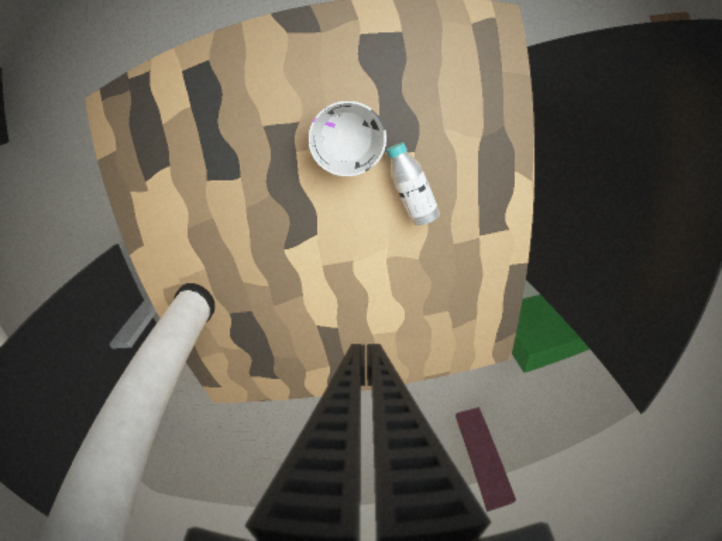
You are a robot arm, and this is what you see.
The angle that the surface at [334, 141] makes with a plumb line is 90 deg.
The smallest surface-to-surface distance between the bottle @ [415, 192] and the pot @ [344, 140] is 15 millimeters.
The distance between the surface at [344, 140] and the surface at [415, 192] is 134 millimeters.
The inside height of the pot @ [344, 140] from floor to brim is 58 millimeters.
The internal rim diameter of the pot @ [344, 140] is 100 millimeters.
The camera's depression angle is 62 deg.
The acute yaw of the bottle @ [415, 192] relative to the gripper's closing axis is 65 deg.
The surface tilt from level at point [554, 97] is 90 deg.
